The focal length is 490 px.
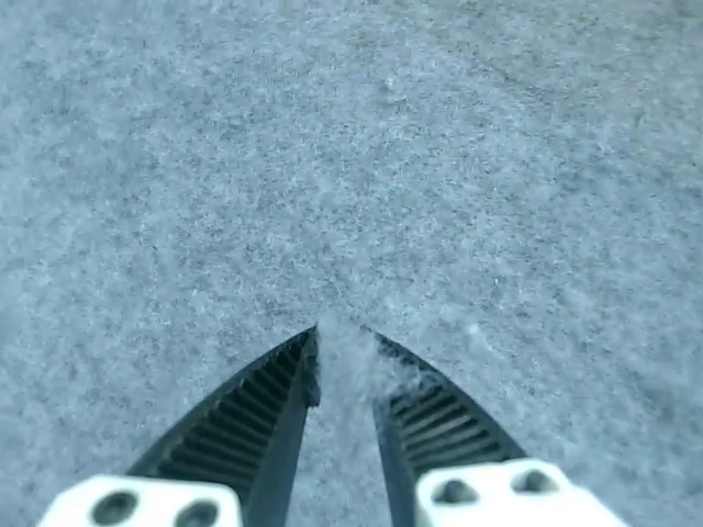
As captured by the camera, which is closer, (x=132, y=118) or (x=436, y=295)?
(x=436, y=295)

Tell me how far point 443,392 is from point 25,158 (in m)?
0.201

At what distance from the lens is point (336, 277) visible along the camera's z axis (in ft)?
0.595

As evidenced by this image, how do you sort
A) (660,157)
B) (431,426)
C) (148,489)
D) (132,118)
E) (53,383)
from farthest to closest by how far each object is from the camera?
(132,118)
(660,157)
(53,383)
(431,426)
(148,489)

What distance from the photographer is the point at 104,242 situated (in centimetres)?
19.2

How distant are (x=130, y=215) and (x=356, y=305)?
9.7cm

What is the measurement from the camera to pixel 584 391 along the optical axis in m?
0.162

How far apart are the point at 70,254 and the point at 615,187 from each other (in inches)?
8.22

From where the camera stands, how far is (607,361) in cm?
16.5

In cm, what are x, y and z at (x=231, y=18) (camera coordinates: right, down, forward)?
(-5.6, -11.3, 23.1)

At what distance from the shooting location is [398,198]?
0.192 meters

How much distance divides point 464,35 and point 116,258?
173 millimetres

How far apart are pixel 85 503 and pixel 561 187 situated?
0.179 m

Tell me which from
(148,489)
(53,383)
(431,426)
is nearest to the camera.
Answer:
(148,489)

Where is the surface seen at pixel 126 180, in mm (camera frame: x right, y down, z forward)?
(-91, -33, 201)

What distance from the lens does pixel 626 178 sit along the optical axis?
0.623ft

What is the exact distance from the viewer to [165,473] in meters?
0.080

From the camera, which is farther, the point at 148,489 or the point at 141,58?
the point at 141,58

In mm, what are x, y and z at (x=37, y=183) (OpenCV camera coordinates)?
(-128, -32, 203)

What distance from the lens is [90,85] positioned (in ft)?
0.725

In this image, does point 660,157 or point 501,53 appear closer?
point 660,157

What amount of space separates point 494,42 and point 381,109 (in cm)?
6.0

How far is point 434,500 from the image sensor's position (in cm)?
7.6
